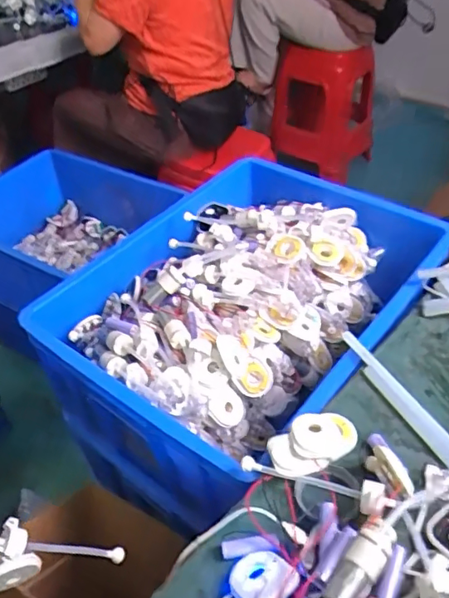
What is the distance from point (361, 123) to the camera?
232.1 cm

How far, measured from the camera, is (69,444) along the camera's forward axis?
1.562m

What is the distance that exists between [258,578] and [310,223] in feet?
1.733

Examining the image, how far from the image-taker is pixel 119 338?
2.284ft

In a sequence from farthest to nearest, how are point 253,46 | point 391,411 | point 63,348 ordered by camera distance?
point 253,46, point 63,348, point 391,411

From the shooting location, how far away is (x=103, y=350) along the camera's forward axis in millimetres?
719

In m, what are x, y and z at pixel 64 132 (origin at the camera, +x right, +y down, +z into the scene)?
(-0.567, -0.589, 1.867)

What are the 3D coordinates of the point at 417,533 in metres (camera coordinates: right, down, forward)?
(0.164, 0.199, 0.458)

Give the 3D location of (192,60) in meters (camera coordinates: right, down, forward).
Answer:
(-0.087, -0.643, 1.419)

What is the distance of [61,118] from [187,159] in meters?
0.545

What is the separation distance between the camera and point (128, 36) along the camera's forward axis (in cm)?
145.2

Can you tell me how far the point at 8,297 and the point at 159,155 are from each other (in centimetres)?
60.8

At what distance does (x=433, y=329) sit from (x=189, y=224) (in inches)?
16.71

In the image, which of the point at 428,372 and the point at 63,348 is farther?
the point at 63,348

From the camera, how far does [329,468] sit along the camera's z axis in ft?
1.730

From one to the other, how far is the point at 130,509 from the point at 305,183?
0.625 metres

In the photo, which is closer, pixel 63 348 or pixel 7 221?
pixel 63 348

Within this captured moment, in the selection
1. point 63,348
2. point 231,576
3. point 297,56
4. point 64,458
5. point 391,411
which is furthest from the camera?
point 297,56

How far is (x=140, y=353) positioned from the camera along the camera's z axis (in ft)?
2.184

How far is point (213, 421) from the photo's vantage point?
692mm

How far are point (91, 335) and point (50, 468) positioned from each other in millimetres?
906

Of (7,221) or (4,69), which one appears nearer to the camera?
(4,69)

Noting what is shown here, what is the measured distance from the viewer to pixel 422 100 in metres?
2.537
